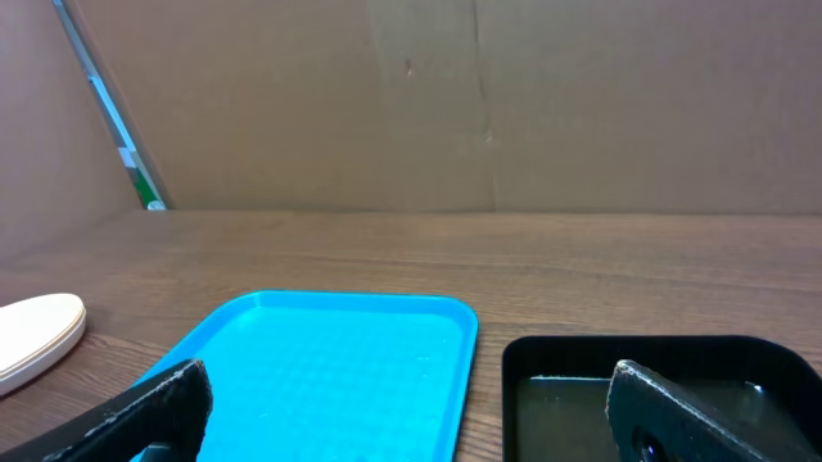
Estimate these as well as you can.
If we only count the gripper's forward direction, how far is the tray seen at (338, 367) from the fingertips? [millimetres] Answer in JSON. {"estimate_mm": 218}
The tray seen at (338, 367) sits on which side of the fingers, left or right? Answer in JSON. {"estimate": "left"}
